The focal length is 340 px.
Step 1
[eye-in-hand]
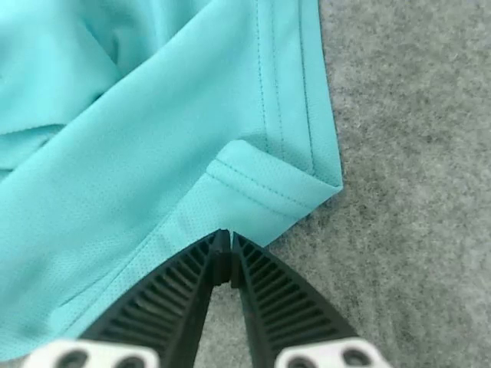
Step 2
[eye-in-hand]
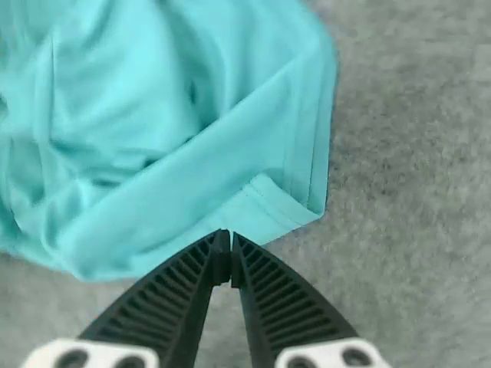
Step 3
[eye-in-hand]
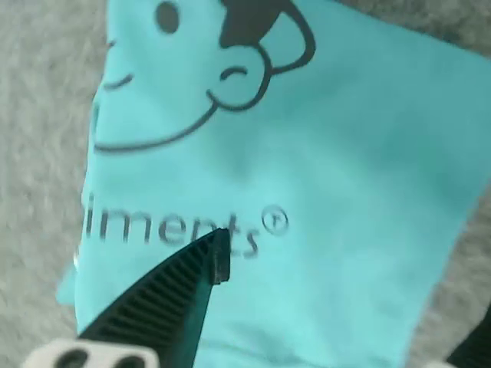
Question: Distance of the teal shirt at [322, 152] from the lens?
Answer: 15.0 centimeters

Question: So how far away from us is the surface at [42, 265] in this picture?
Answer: 18.8 centimeters

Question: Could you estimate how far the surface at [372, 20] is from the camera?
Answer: 13.5 centimeters

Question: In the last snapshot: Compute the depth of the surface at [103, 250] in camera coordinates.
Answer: 17.2 centimeters

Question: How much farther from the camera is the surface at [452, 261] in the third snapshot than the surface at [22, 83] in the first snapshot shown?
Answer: 2.2 centimeters

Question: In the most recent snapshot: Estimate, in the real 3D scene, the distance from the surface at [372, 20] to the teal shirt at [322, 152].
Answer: 5.5 centimeters

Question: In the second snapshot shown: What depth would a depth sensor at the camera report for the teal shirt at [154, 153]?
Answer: 20.4 centimeters

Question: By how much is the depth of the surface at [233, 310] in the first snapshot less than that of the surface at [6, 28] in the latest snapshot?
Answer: 2.3 centimeters

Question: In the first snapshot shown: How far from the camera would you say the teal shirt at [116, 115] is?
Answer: 12.8 centimeters

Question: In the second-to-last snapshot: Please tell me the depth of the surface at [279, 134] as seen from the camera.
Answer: 21.7 centimeters

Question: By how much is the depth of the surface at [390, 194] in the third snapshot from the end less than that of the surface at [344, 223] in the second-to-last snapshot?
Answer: 8.5 centimeters

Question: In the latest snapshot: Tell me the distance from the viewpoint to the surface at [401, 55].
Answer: 13.6 centimeters

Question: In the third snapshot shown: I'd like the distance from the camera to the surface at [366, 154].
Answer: 14.8 centimeters

